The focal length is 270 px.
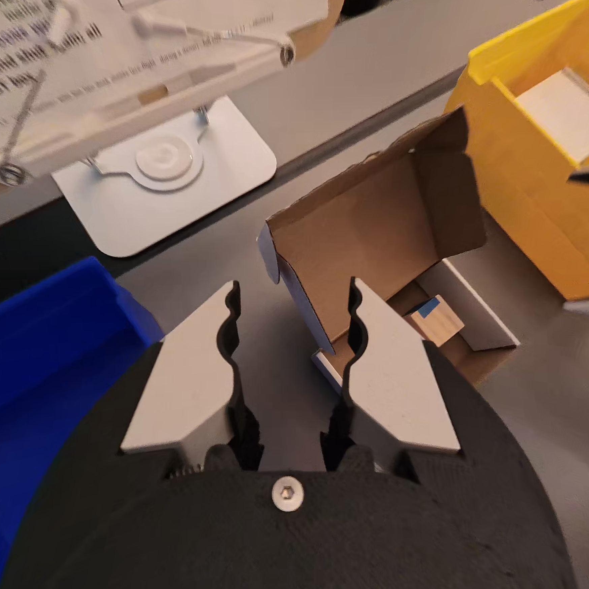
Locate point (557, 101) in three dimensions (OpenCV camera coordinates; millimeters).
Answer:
(316, -229, 332)

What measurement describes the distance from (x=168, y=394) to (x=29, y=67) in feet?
0.628

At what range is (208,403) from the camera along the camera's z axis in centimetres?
7.0

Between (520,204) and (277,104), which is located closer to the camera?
(520,204)

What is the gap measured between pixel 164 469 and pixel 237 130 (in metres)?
0.379

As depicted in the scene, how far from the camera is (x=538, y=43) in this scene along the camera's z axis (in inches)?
12.93

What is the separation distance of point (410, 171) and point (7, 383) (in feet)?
1.241

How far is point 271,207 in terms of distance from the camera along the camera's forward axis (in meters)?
0.324

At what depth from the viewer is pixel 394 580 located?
0.126ft

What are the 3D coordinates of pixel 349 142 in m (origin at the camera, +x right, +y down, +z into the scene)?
(0.072, -0.196, 0.361)

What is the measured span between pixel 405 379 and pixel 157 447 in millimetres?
66

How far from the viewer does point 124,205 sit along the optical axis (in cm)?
30.6

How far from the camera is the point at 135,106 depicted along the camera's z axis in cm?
17.9

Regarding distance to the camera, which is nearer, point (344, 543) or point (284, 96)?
point (344, 543)

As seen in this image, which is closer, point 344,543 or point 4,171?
point 344,543

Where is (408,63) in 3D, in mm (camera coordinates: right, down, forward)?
(167, -336, 409)

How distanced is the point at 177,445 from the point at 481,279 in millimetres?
363

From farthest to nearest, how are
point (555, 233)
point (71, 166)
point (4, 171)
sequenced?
point (71, 166) > point (555, 233) > point (4, 171)

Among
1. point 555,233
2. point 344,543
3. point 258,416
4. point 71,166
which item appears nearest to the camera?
point 344,543

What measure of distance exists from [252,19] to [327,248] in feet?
0.515

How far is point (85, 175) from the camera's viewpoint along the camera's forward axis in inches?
12.28

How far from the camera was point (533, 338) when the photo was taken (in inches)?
11.96

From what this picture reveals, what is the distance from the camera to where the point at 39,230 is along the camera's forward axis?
0.964 feet
